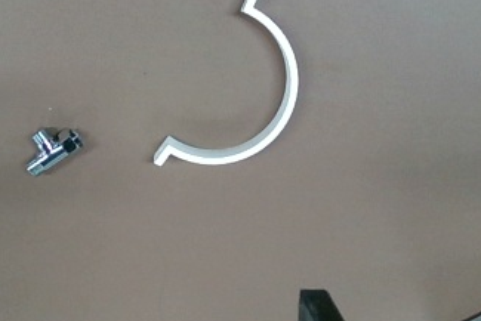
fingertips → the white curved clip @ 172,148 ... 39 cm
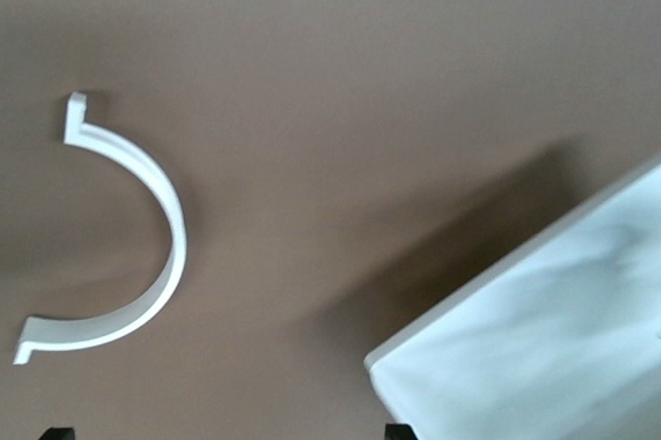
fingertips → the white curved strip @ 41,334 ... 25 cm
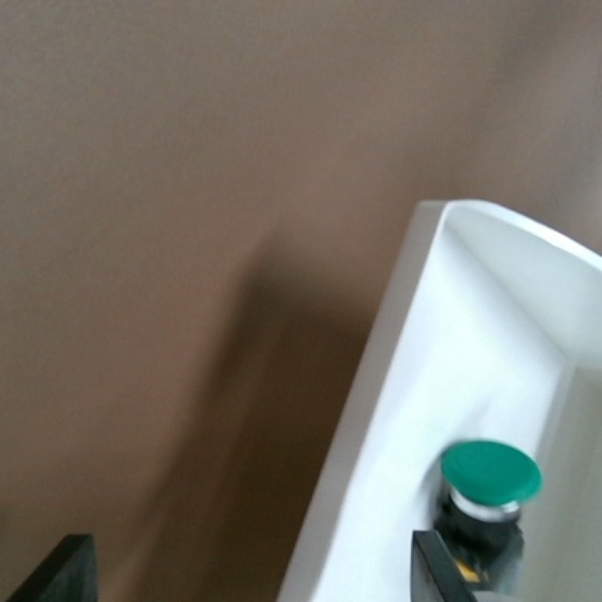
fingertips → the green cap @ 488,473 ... 11 cm
